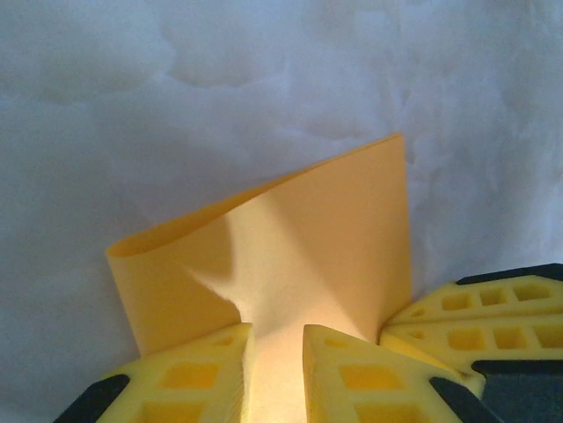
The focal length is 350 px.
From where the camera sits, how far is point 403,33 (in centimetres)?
10.6

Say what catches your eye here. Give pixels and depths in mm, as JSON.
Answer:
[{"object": "curled-up paper", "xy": [326, 229], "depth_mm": 102}]

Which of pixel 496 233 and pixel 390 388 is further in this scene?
pixel 496 233

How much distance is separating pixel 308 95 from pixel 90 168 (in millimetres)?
55

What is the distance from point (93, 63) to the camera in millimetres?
62

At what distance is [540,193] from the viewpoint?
19.5 centimetres

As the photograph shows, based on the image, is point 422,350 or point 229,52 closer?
point 229,52

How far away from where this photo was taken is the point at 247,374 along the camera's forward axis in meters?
0.080

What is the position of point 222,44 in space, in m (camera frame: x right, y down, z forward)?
(-0.012, -0.037, 0.075)

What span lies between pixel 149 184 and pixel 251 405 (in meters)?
0.070

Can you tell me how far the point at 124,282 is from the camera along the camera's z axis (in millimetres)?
72

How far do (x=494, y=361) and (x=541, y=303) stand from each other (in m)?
0.031

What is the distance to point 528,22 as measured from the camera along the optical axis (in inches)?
5.86

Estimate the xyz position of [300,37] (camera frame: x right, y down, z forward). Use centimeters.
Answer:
(0.6, -4.4, 8.6)

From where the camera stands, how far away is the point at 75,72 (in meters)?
0.061

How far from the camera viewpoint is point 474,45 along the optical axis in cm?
12.9

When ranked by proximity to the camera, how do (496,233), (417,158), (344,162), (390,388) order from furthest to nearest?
(496,233) > (417,158) > (344,162) > (390,388)
